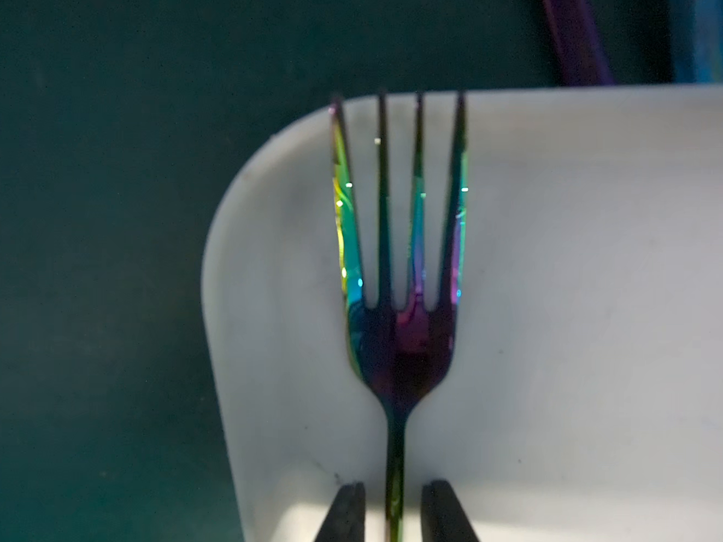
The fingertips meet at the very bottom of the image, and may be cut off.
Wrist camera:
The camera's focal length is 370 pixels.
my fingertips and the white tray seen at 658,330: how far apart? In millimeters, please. The white tray seen at 658,330 is located 77 mm from the end effector's fingertips.
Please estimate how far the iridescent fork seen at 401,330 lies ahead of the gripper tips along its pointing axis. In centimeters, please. Depth-wise, along the approach, the iridescent fork seen at 401,330 lies in front of the fingers by 0.9 cm.
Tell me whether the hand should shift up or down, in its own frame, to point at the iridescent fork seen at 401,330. In the gripper frame, pointing straight at the iridescent fork seen at 401,330 requires the gripper to move up.
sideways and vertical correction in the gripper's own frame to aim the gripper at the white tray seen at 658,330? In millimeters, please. The sideways and vertical offset from the gripper's axis to the white tray seen at 658,330 is 59 mm right and 48 mm up.
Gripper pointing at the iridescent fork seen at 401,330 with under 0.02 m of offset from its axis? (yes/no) no
